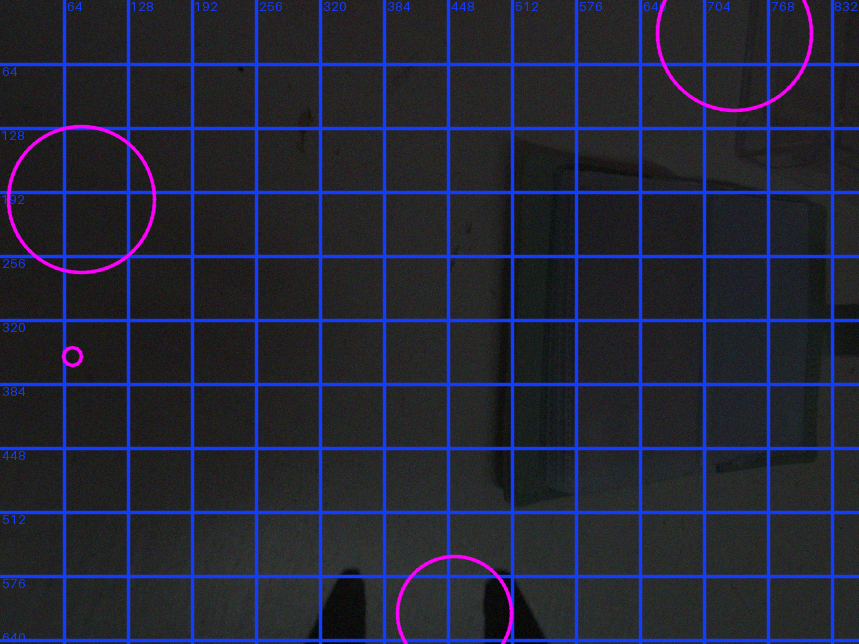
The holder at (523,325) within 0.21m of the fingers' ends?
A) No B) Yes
B
